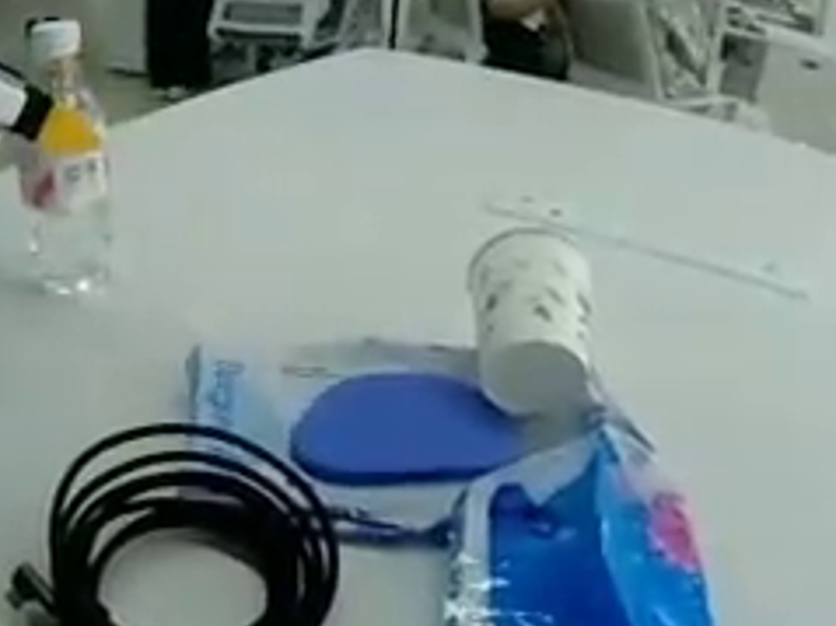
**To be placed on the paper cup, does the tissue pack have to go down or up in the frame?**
Up.

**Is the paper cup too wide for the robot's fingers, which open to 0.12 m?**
No.

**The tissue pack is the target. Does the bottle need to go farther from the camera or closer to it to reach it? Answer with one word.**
Closer.

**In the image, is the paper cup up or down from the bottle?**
Down.

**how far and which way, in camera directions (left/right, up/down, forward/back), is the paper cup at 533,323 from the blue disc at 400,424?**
Right: 0.064 m; up: 0.049 m; back: 0.005 m.

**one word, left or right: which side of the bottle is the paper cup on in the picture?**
Right.

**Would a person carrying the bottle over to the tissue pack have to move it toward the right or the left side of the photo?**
Right.

